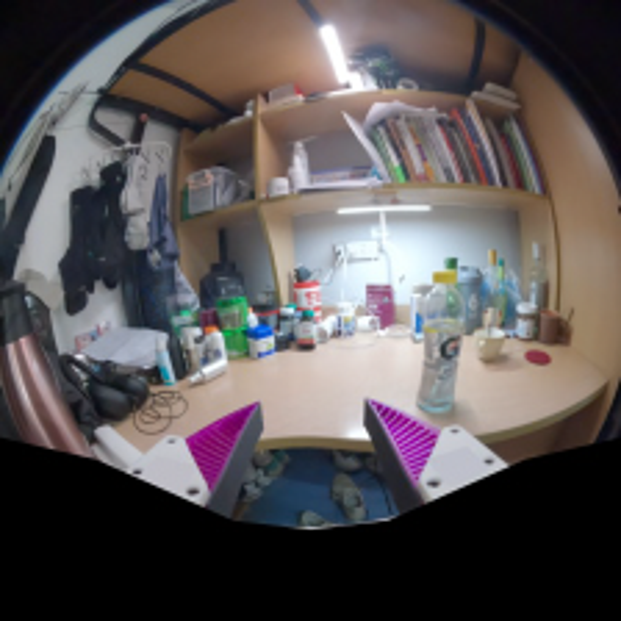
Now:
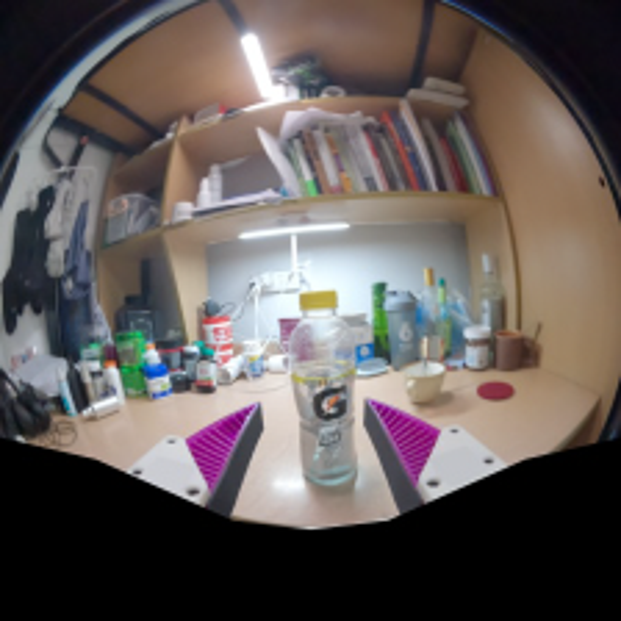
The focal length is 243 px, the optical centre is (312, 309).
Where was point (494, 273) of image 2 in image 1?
[541, 259]
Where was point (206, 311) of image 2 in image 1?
[297, 277]
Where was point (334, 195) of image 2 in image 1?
[420, 183]
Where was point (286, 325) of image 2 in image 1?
[372, 290]
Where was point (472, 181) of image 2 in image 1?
[526, 178]
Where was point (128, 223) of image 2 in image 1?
[216, 195]
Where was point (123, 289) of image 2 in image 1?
[204, 257]
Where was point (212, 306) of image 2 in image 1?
[303, 272]
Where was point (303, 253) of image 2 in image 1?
[381, 225]
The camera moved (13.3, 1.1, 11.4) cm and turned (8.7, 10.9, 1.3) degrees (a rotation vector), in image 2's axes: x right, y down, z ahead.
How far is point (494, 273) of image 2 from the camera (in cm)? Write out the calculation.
In image 1: (541, 259)
Lens distortion: too large to triangulate
Depth by eye ~ 60.5 cm
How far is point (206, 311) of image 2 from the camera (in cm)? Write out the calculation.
In image 1: (297, 277)
Lens distortion: too large to triangulate
Depth by eye ~ 76.4 cm
